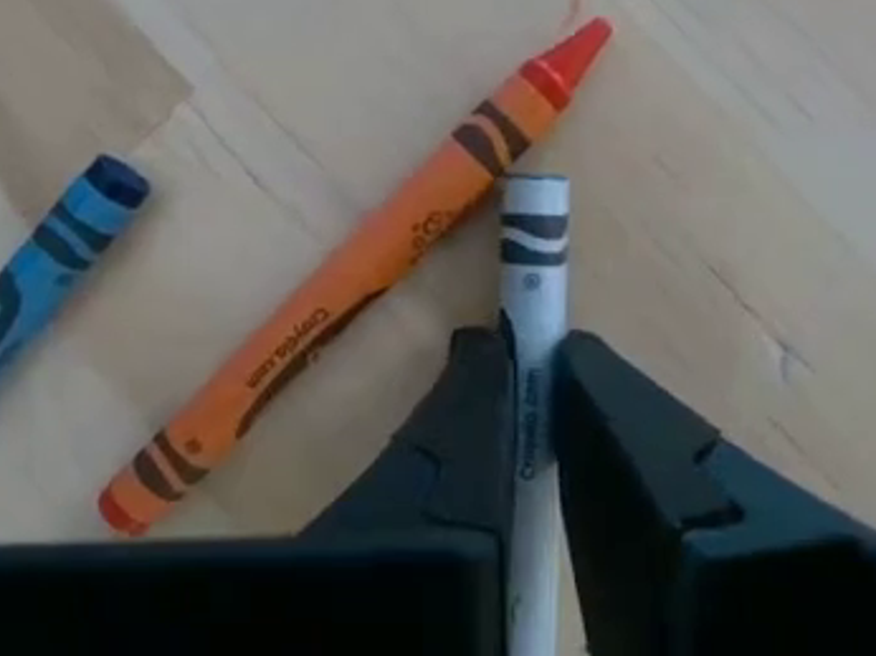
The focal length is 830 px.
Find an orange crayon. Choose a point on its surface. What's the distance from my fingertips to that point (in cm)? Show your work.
Where the fingertips would meet: at (547, 369), depth ≈ 10.9 cm
Orange crayon: at (358, 282), depth ≈ 10.7 cm
Forward = object depth − fingertip depth = 10.7 − 10.9 = -0.2 cm
Right of the fingertips ≈ -2.5 cm
Down from the fingertips ≈ -1.2 cm
Total distance = √(forward² + right² + down²) = √((-0.2)² + (-2.5)² + (-1.2)²) = 2.8 cm
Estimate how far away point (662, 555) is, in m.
0.062
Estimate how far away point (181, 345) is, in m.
0.114
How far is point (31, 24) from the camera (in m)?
0.114
